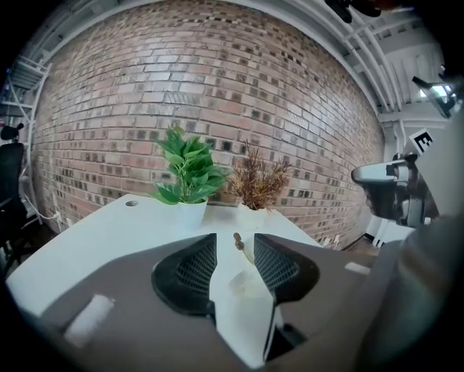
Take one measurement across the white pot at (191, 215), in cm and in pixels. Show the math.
Actual size ≈ 7.7 cm
Opposite edges: (177, 214), (204, 214)
Size in pixels = 204 - 177 = 27 px
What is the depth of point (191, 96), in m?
0.396
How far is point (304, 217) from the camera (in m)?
0.686
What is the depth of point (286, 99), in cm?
48.7
